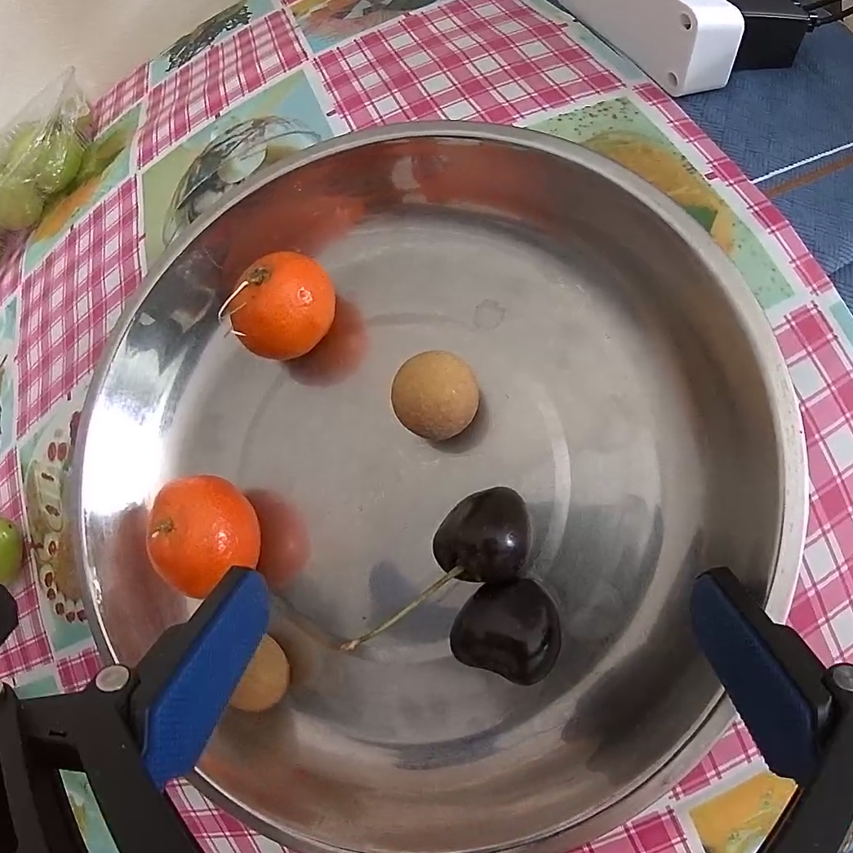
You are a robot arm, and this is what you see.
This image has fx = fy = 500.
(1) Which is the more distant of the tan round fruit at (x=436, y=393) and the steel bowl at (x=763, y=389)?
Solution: The tan round fruit.
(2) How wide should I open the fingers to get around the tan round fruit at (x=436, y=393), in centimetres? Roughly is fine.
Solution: Approximately 3 centimetres.
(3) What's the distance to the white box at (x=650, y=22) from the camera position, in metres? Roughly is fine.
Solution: Approximately 0.16 metres.
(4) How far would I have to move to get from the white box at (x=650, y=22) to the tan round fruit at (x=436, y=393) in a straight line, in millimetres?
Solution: Approximately 193 millimetres.
